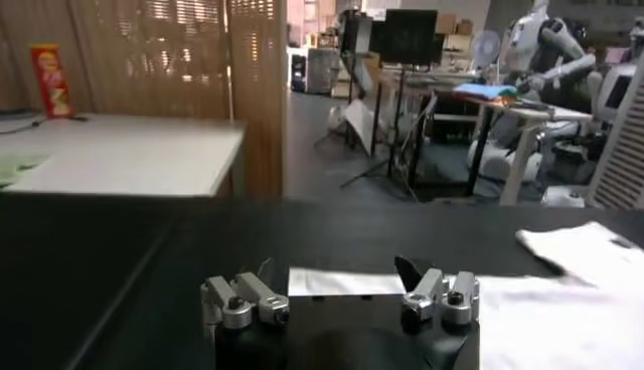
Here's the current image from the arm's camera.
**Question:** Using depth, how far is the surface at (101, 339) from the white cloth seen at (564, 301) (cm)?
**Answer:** 50.8 cm.

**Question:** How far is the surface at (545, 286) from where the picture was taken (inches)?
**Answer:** 16.3 in.

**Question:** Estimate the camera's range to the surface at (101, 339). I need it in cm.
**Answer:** 31.4 cm.

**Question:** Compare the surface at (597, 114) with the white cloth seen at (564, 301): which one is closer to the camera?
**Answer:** The white cloth seen at (564, 301).

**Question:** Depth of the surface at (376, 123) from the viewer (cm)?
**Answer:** 332.9 cm.

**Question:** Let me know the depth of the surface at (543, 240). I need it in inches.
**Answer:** 20.2 in.

